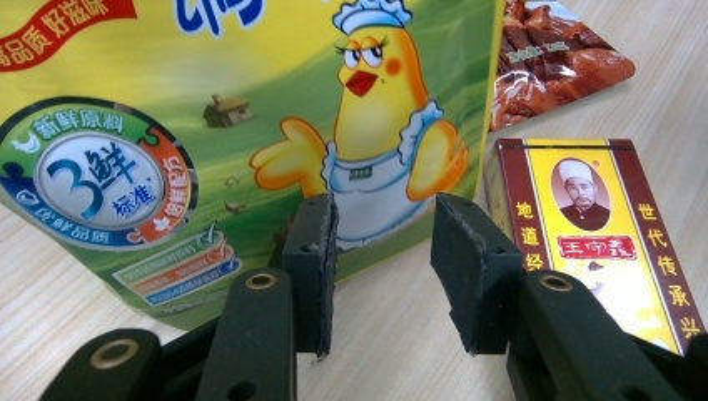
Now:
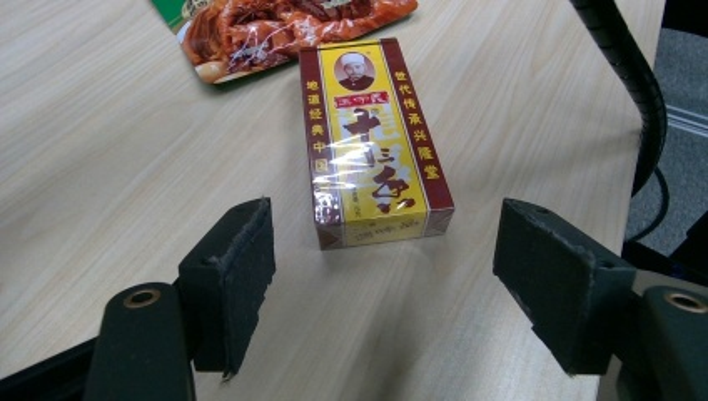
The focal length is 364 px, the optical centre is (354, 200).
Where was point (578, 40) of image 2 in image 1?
out of view
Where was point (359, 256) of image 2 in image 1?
out of view
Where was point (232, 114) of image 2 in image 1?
hidden
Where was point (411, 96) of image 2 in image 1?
[667, 251]
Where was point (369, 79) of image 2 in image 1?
[604, 211]
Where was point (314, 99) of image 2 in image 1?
[530, 235]
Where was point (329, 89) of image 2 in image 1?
[549, 220]
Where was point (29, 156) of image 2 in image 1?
hidden
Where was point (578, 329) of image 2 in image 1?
on the gripper
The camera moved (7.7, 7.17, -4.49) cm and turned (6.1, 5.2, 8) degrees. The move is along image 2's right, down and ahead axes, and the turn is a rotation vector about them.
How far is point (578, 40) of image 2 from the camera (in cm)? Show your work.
Match in image 1: out of view, so can't triangulate
Depth ≈ 24.8 cm
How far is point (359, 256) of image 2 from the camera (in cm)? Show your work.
Match in image 1: out of view, so can't triangulate
Depth ≈ 16.5 cm
